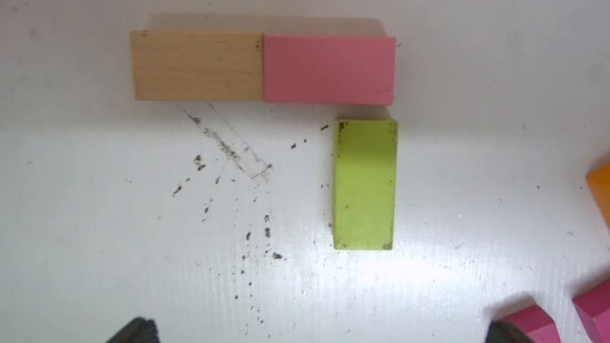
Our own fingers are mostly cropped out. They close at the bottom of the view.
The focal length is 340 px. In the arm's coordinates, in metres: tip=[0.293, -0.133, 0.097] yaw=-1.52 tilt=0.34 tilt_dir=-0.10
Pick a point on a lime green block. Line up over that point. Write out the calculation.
Lime green block: pixel (366, 139)
Going straight down, the gripper lands at: (315, 225)
Gap right in the picture ≈ 0.023 m
Gap up in the picture ≈ 0.045 m
Picture right, in the arm's axes = (cos(yaw), sin(yaw)) = (cos(-1.52), sin(-1.52)) = (0.051, -0.999)
Picture up, in the arm's axes = (-sin(yaw), cos(yaw)) = (0.999, 0.051)
Move = gap right × picture right + gap up × picture up = 0.023 × (0.051, -0.999) + 0.045 × (0.999, 0.051) = (0.046, -0.021) m
New position = tip + move = (0.293, -0.133) + (0.046, -0.021) = (0.339, -0.154) m
Distance to move = √(0.046² + (-0.021)²) = 0.051 m
Lined up already (within 0.02 m)? 0.051 ≥ 0.02, so no
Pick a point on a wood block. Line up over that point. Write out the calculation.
Wood block: pixel (188, 65)
Going straight down, the gripper lands at: (315, 225)
Gap right in the picture ≈ -0.057 m
Gap up in the picture ≈ 0.076 m
Picture right, in the arm's axes = (cos(yaw), sin(yaw)) = (cos(-1.52), sin(-1.52)) = (0.051, -0.999)
Picture up, in the arm's axes = (-sin(yaw), cos(yaw)) = (0.999, 0.051)
Move = gap right × picture right + gap up × picture up = -0.057 × (0.051, -0.999) + 0.076 × (0.999, 0.051) = (0.073, 0.061) m
New position = tip + move = (0.293, -0.133) + (0.073, 0.061) = (0.366, -0.072) m
Distance to move = √(0.073² + 0.061²) = 0.095 m
Lined up already (within 0.02 m)? 0.095 ≥ 0.02, so no
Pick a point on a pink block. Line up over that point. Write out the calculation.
Pink block: pixel (339, 69)
Going straight down, the gripper lands at: (315, 225)
Gap right in the picture ≈ 0.011 m
Gap up in the picture ≈ 0.075 m
Picture right, in the arm's axes = (cos(yaw), sin(yaw)) = (cos(-1.52), sin(-1.52)) = (0.051, -0.999)
Picture up, in the arm's axes = (-sin(yaw), cos(yaw)) = (0.999, 0.051)
Move = gap right × picture right + gap up × picture up = 0.011 × (0.051, -0.999) + 0.075 × (0.999, 0.051) = (0.075, -0.007) m
New position = tip + move = (0.293, -0.133) + (0.075, -0.007) = (0.368, -0.140) m
Distance to move = √(0.075² + (-0.007)²) = 0.075 m
Lined up already (within 0.02 m)? 0.075 ≥ 0.02, so no
